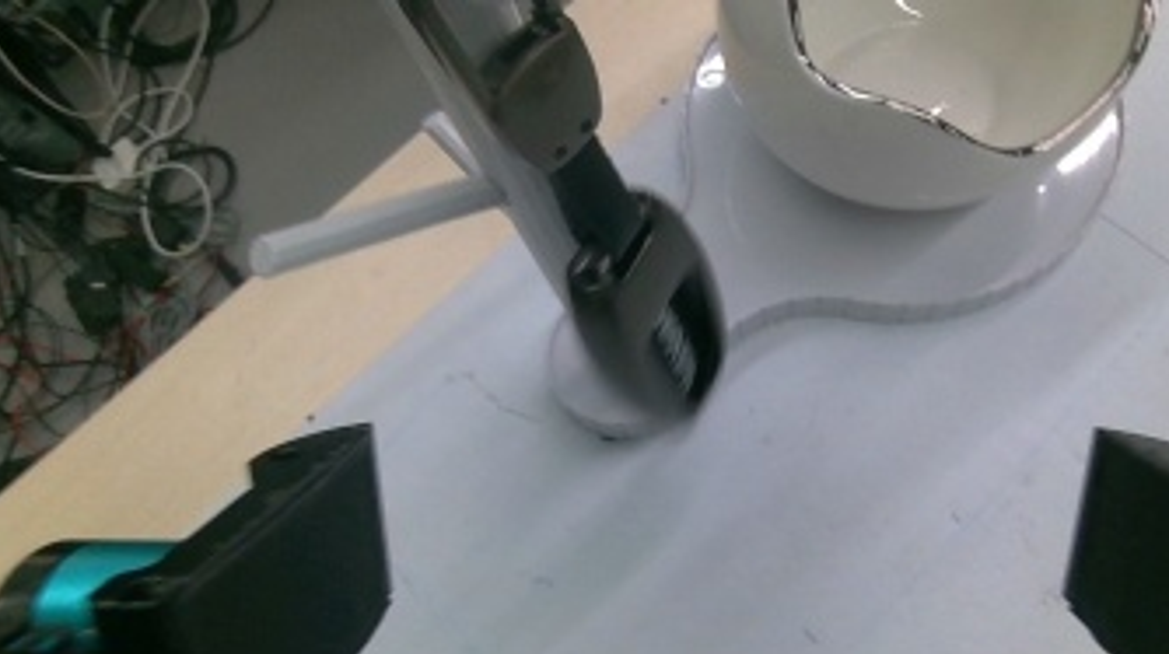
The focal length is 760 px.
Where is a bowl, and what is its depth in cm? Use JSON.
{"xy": [957, 85], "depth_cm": 29.5}
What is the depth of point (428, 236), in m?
0.34
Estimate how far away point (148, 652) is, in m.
0.06
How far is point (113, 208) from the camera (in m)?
1.14
